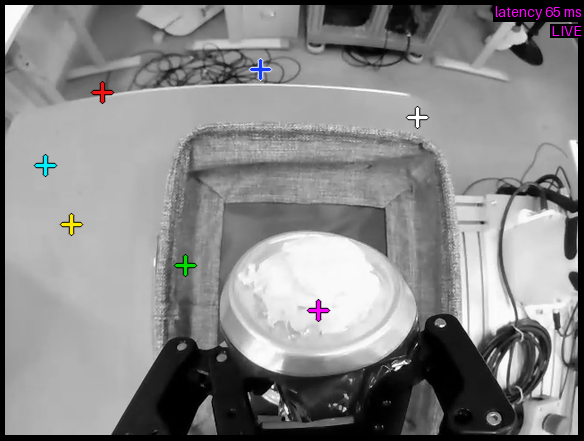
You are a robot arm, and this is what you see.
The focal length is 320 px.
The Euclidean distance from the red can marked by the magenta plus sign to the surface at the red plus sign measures 1653 millimetres.
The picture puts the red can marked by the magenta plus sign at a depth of 98 millimetres.
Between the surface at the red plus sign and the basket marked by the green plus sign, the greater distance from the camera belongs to the surface at the red plus sign.
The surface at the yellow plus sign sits 301 millimetres from the camera.
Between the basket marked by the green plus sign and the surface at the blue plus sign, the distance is 1286 millimetres.
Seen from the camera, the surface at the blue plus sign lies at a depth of 1332 millimetres.
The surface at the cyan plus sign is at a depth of 315 millimetres.
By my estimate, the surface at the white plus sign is 351 millimetres from the camera.
